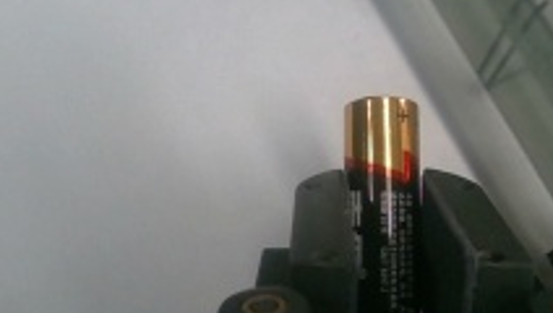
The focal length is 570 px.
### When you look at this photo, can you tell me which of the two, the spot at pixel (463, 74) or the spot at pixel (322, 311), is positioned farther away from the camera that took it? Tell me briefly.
That would be the spot at pixel (463, 74).

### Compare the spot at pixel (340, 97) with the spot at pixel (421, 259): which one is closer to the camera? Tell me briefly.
The spot at pixel (421, 259).

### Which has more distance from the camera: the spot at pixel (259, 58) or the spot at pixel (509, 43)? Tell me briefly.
The more distant is the spot at pixel (259, 58).

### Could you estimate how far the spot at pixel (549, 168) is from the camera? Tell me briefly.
Estimated at 12.9 centimeters.

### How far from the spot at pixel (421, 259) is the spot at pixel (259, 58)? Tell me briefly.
Roughly 8.2 centimeters in a straight line.

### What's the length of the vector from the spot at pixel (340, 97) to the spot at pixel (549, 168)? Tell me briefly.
I'd say 5.6 centimeters.

